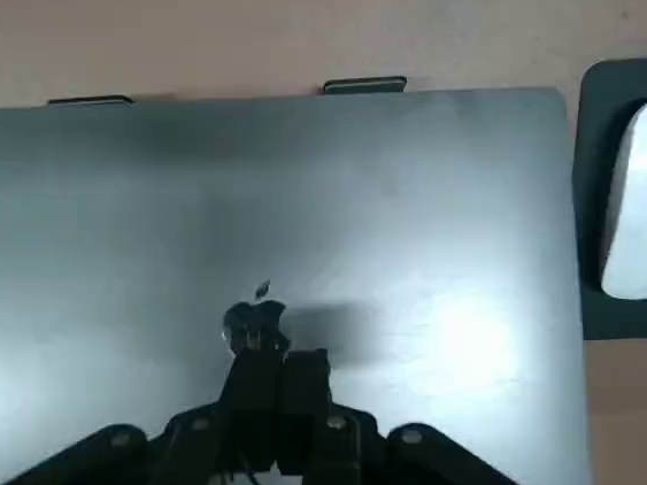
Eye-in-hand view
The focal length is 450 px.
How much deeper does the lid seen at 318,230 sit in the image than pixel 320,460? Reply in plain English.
The lid seen at 318,230 is farther from the camera than pixel 320,460 by 4.7 inches.
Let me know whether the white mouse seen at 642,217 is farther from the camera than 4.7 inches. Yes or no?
Yes.
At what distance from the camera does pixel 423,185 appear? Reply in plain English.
Looking through the camera, pixel 423,185 is about 8.2 inches away.
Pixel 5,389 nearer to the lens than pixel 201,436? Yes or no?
No.
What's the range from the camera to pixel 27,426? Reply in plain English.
Relative to the camera, pixel 27,426 sits at a depth of 8.1 inches.
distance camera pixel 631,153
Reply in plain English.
Pixel 631,153 has a depth from the camera of 8.8 inches.
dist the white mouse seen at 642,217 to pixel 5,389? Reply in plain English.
The direct distance between the white mouse seen at 642,217 and pixel 5,389 works out to 12.9 inches.
